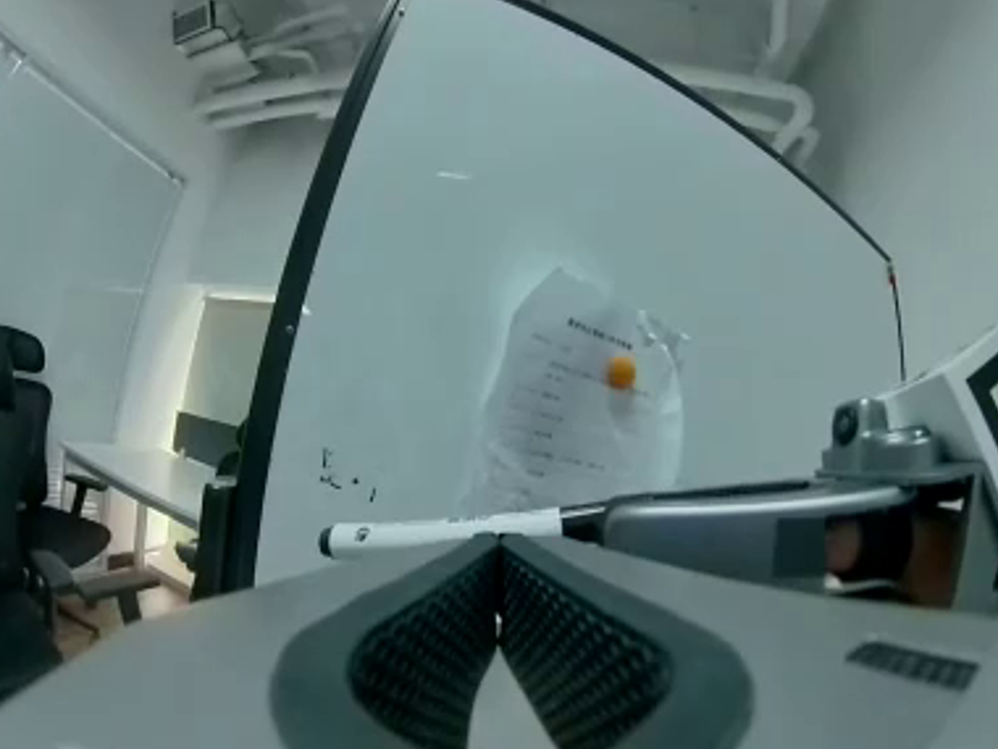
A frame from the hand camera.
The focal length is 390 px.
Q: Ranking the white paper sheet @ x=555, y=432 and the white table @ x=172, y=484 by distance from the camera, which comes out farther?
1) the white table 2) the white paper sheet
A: 1) the white table
